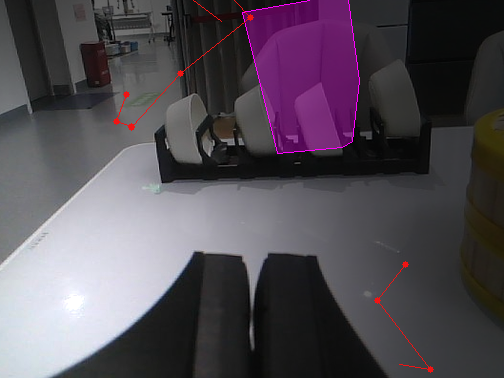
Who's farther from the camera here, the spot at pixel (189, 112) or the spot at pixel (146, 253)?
spot at pixel (189, 112)
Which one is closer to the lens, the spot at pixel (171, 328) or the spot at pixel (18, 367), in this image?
spot at pixel (171, 328)
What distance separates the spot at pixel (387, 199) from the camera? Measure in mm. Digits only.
612
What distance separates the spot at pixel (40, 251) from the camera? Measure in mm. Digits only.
548
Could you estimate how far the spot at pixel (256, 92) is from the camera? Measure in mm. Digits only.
724
